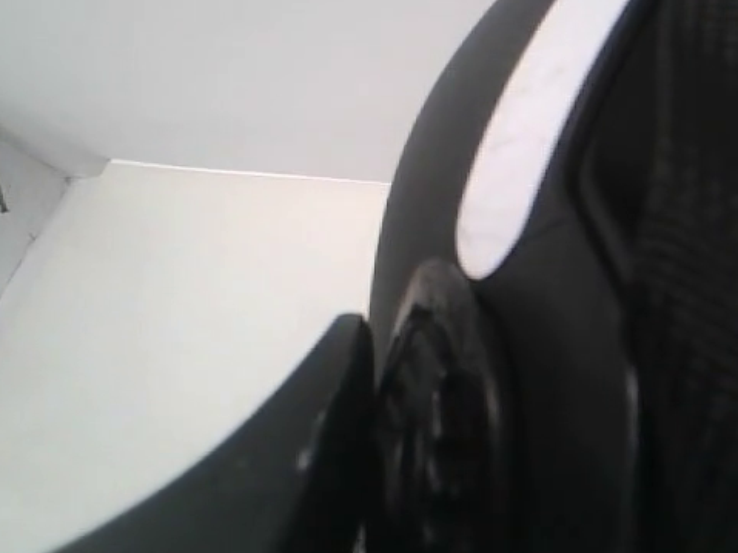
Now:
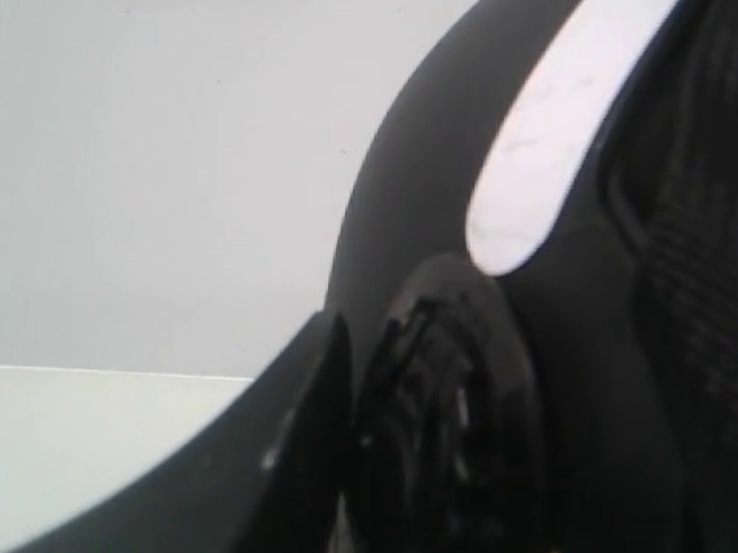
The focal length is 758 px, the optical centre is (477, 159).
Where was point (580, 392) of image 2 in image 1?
moved
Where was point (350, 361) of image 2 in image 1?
on the gripper
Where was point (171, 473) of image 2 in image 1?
on the gripper
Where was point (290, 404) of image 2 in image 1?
on the gripper
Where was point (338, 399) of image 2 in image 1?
on the gripper
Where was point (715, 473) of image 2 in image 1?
on the gripper
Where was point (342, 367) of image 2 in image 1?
on the gripper
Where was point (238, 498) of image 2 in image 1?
on the gripper
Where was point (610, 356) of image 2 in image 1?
on the gripper
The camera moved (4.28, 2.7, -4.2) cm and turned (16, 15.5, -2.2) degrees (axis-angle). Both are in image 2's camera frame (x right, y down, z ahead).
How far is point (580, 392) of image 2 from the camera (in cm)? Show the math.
In image 1: it moved, so can't triangulate
Estimated depth ≈ 7.8 cm
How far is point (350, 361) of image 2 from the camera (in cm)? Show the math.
In image 1: it moves with the camera, so can't triangulate
Estimated depth ≈ 10.6 cm
